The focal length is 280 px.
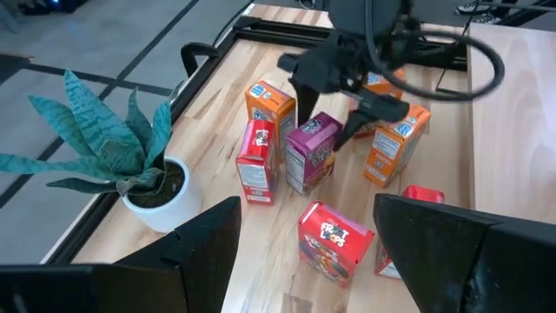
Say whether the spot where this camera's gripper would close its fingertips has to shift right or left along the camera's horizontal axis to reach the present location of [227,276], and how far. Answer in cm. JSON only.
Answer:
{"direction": "left", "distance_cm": 2.7}

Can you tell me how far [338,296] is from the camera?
0.376 metres

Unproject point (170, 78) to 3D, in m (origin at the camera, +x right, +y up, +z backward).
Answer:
(-0.799, 0.584, -2.037)

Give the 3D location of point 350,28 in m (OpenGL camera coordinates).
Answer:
(0.067, 0.125, -0.268)

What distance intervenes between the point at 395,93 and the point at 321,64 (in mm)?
209

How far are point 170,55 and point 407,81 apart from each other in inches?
82.06

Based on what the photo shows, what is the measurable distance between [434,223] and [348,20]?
0.245 metres

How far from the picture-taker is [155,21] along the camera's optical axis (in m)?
2.565

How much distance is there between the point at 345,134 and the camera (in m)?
0.379

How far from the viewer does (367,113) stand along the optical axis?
331 mm

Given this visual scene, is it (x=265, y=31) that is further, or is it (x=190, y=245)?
(x=265, y=31)

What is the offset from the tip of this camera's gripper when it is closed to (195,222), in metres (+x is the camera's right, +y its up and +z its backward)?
(-0.035, 0.001, 0.028)

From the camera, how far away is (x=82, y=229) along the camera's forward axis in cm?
43.3

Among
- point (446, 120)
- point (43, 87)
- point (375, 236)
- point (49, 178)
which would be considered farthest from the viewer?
point (43, 87)

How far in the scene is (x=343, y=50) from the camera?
310 millimetres

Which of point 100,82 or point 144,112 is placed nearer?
point 144,112

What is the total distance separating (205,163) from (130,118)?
167mm

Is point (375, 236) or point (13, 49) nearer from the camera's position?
point (375, 236)

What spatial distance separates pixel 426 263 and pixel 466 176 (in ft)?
1.586

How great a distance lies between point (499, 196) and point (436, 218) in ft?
0.961

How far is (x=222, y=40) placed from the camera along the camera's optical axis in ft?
2.327

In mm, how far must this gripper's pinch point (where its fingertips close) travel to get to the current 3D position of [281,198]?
361

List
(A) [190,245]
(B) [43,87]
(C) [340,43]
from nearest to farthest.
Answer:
1. (A) [190,245]
2. (C) [340,43]
3. (B) [43,87]

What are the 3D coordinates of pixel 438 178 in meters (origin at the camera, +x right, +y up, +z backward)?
(0.267, -0.033, -0.473)

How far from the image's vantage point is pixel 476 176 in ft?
1.023

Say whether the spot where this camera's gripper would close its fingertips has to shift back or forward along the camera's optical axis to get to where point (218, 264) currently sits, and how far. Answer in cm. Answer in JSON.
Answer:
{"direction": "back", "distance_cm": 2.7}

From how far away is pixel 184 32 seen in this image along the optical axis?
2.421 m
